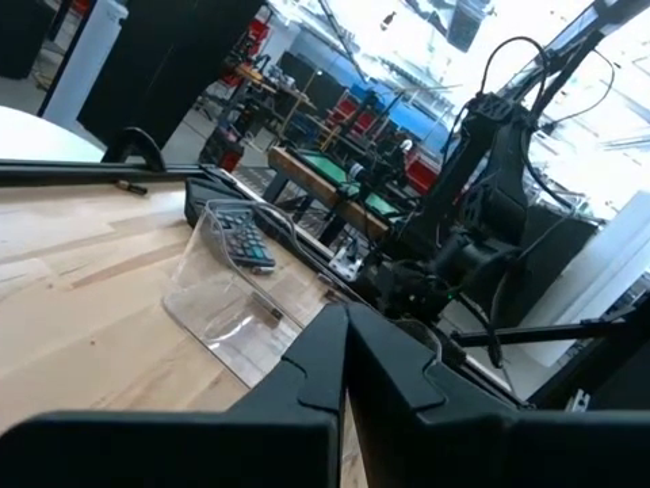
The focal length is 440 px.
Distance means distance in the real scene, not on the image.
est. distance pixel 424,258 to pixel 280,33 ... 4.69 metres.
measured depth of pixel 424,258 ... 0.72 metres.
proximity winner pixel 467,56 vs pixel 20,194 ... Pixel 20,194.
